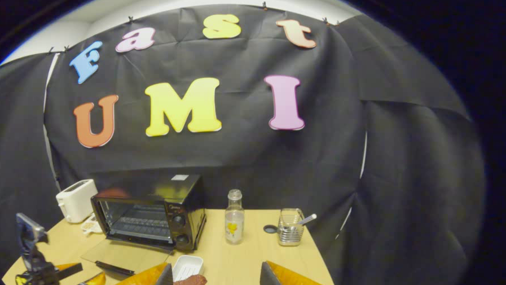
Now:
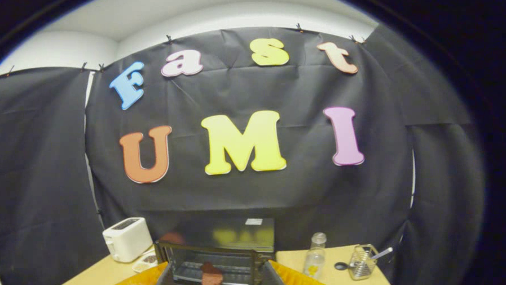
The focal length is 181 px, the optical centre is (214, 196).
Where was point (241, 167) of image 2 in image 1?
[178, 129]
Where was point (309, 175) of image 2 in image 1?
[244, 137]
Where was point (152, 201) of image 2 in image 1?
[100, 164]
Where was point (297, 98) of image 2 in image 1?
[240, 67]
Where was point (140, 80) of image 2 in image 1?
[96, 57]
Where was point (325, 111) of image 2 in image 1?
[266, 79]
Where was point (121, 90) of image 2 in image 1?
[78, 67]
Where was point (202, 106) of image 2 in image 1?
[148, 76]
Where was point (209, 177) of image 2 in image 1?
[149, 139]
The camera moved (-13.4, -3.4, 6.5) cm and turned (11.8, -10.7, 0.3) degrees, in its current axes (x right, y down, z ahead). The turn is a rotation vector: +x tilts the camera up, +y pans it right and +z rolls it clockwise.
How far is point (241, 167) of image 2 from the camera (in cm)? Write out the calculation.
Match in image 1: (178, 129)
Lens distortion: too large to triangulate
Depth by eye: about 77.7 cm
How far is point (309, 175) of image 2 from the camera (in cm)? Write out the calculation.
Match in image 1: (244, 137)
Lens distortion: too large to triangulate
Depth by eye: about 68.5 cm
